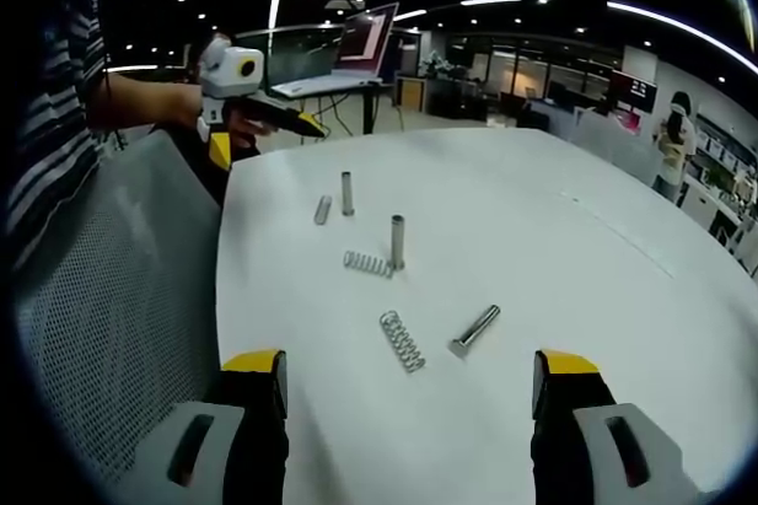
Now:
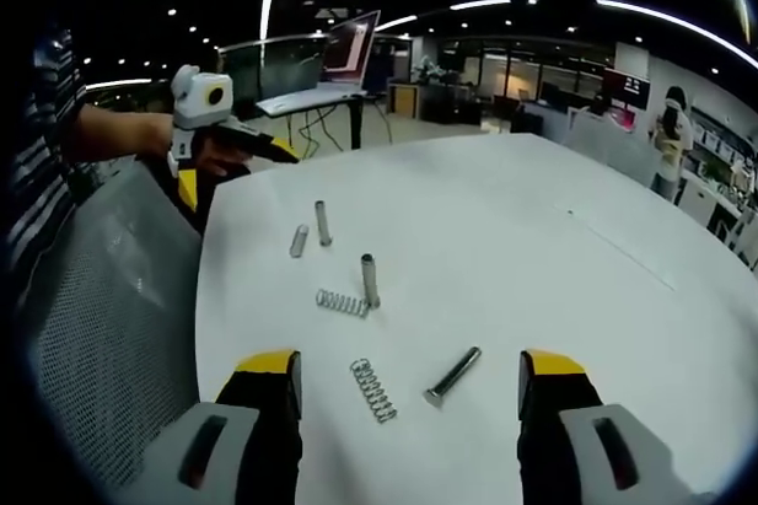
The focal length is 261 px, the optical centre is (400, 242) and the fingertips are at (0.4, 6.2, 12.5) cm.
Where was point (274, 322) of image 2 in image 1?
[300, 282]
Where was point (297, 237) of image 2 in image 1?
[321, 207]
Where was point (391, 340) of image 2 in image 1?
[416, 298]
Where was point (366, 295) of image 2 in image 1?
[392, 257]
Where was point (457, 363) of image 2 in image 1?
[479, 318]
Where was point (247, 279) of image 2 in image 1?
[270, 244]
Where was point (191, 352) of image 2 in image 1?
[211, 314]
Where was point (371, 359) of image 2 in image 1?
[399, 312]
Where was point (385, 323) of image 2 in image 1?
[409, 283]
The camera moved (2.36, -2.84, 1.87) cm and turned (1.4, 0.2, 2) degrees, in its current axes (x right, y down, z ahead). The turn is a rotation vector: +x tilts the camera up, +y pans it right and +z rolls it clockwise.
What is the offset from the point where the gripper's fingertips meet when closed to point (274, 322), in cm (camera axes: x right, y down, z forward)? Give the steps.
Same point in image 1: (300, 282)
Lens distortion: too large to triangulate
Depth ≈ 22.1 cm
Right of the camera ≈ -12.1 cm
Down from the camera ≈ 7.7 cm
From the fingertips = (right, down, depth) − fingertips = (-12.1, 7.7, 22.1) − (0.4, 6.2, 12.5) = (-12.5, 1.5, 9.6) cm
Between the fingers? no
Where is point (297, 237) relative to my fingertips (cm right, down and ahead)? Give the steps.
Same point in image 1: (321, 207)
Lens distortion: too large to triangulate
Depth ≈ 31.9 cm
Right of the camera ≈ -13.3 cm
Down from the camera ≈ -0.6 cm
From the fingertips = (right, down, depth) − fingertips = (-13.3, -0.6, 31.9) − (0.4, 6.2, 12.5) = (-13.7, -6.8, 19.4) cm
Between the fingers? no
